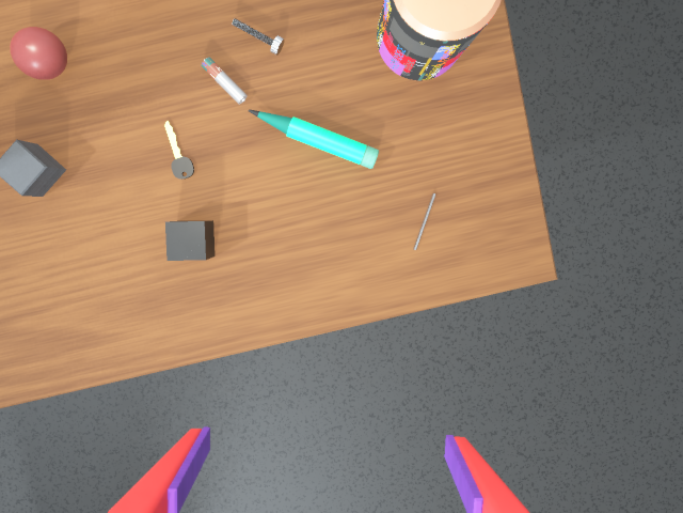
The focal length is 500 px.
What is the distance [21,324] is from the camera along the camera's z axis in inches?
17.43

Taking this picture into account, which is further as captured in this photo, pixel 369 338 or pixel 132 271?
pixel 369 338

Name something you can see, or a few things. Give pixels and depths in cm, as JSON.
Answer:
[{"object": "bolt", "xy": [259, 35], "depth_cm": 41.5}, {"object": "battery", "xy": [223, 80], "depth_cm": 41.7}, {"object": "cube", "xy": [190, 241], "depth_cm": 40.7}, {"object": "block", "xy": [29, 169], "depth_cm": 39.9}, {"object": "key", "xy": [179, 160], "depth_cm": 42.9}, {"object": "marker", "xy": [321, 138], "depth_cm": 41.6}]

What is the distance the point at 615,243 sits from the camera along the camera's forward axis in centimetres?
107.0

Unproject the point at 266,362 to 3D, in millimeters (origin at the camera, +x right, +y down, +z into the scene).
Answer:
(-163, 230, 1079)

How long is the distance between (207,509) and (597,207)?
1.076 meters

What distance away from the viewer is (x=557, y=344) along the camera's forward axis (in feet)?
3.571

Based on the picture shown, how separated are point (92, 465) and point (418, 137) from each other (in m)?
1.062

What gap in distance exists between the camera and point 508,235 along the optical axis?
444mm

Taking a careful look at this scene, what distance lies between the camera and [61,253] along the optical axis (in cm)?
43.8

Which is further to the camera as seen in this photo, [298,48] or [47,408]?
[47,408]

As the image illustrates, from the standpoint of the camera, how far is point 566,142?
1.048 meters

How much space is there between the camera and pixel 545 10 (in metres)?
1.022

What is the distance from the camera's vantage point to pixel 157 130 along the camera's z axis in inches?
16.91

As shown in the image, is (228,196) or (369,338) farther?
(369,338)

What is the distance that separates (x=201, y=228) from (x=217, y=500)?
0.914 meters

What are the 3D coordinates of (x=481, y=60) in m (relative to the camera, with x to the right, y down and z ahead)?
(0.121, -0.169, 0.429)

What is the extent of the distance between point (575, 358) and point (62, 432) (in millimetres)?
1134
